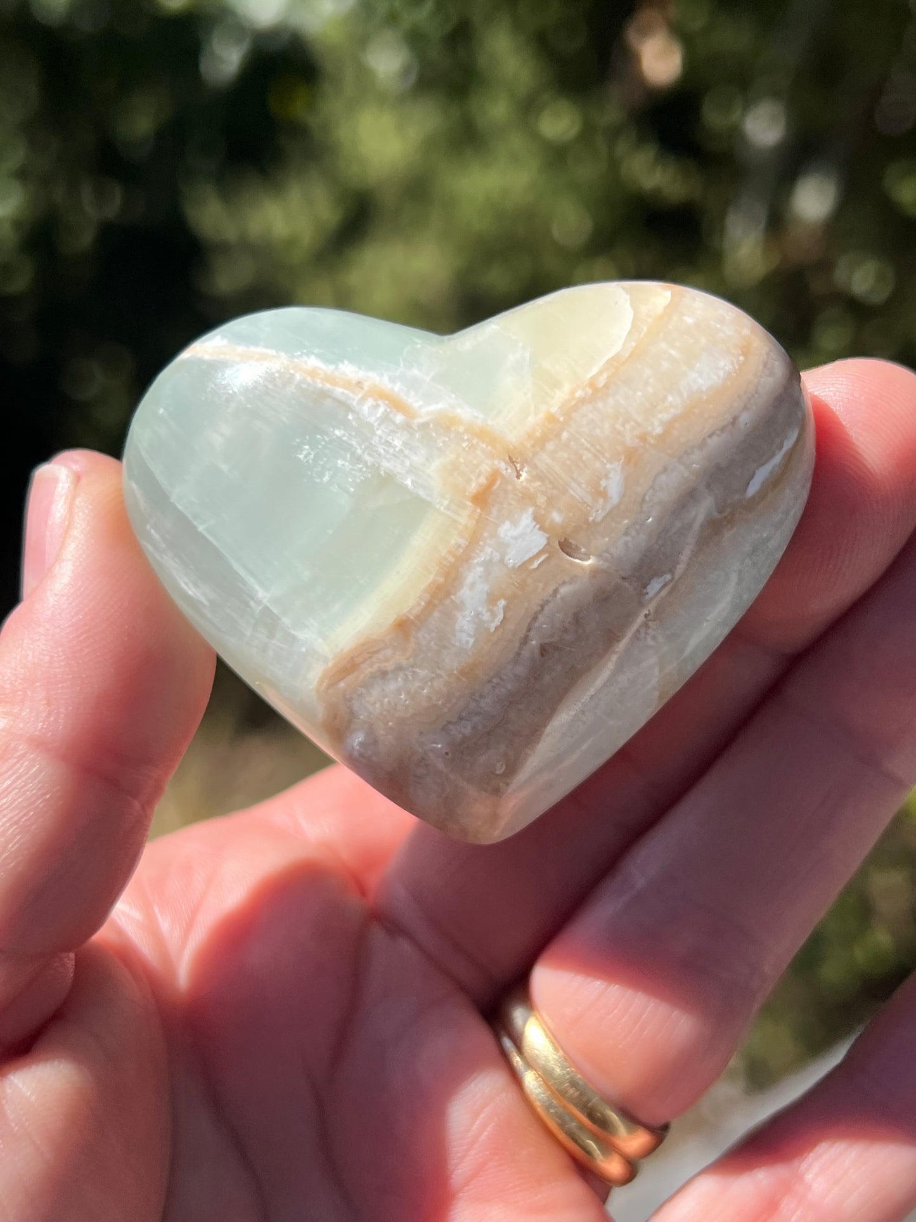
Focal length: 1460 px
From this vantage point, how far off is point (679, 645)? 12.8 centimeters
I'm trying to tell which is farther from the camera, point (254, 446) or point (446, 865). Point (446, 865)
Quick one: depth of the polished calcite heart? 12.3 centimeters
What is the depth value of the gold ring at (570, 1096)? 14.1 centimeters
